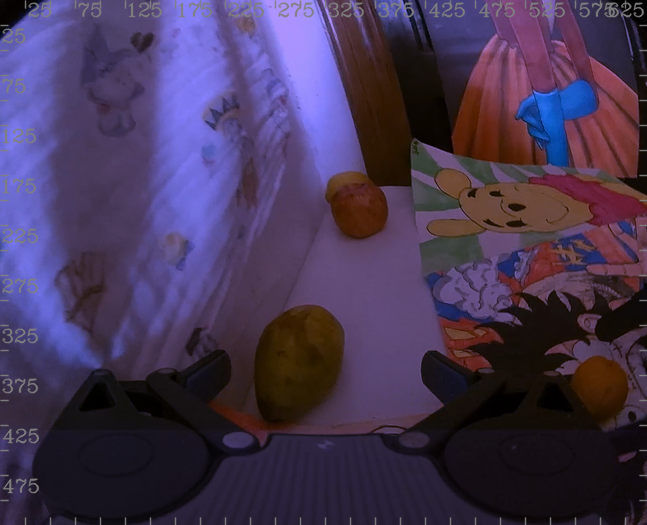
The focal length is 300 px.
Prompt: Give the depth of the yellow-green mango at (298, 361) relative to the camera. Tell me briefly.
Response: Roughly 150 mm from the viewpoint.

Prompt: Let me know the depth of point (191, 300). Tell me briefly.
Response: Close to 127 mm.

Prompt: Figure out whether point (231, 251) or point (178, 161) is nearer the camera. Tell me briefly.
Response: That would be point (178, 161).

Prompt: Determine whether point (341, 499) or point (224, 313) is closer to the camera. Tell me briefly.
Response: Pretty sure it's point (341, 499).

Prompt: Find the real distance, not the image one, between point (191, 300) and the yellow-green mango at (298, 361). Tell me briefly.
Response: It comes to 62 mm.

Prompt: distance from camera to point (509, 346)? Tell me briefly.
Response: I'd say 162 mm.

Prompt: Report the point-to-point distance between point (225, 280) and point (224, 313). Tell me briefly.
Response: They're about 17 mm apart.

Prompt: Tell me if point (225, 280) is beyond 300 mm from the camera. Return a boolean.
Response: False

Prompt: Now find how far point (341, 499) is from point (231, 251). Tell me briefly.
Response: Roughly 135 mm in a straight line.

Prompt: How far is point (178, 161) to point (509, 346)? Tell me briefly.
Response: Somewhere around 216 mm.

